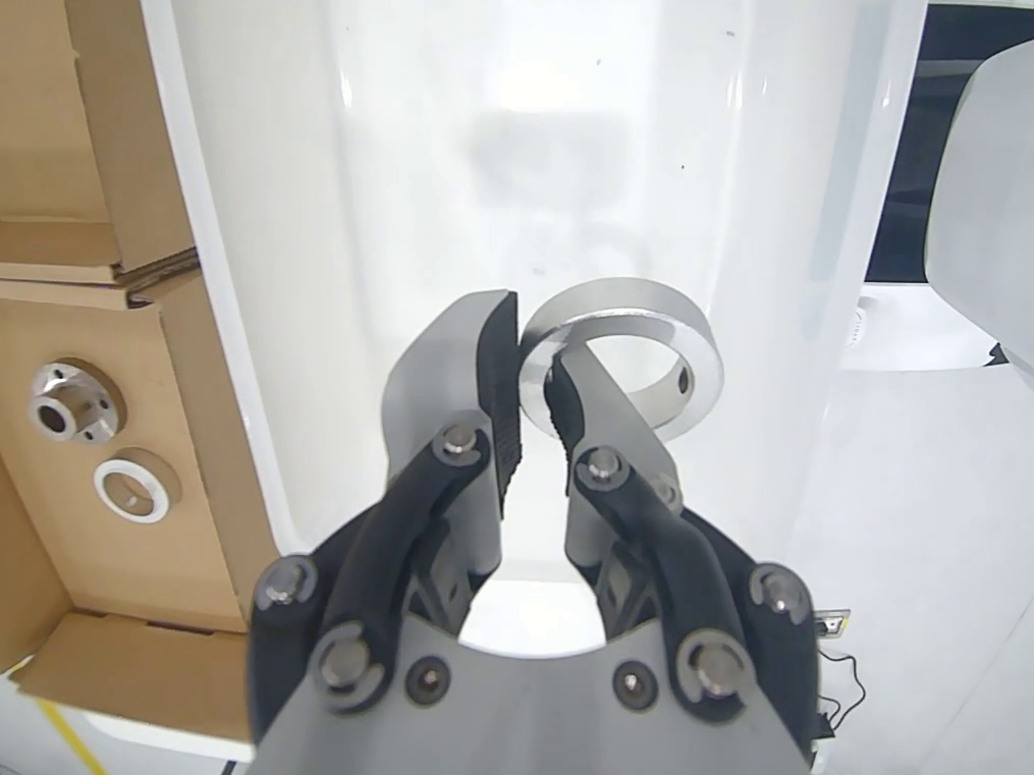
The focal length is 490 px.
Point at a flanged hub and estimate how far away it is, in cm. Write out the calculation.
Position in the image: (75, 400)
Edge pixels: (73, 440), (82, 363)
Size in the image = √((82 − 73)² + (440 − 363)²) = 78 px
Physical size ≈ 4.4 cm
Distance from the camera = focal length × physical size ÷ size in the image = 490 × 4.4 ÷ 78 = 27.6 cm
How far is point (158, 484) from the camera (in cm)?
28.8
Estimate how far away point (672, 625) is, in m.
0.064
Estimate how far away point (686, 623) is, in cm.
6.4
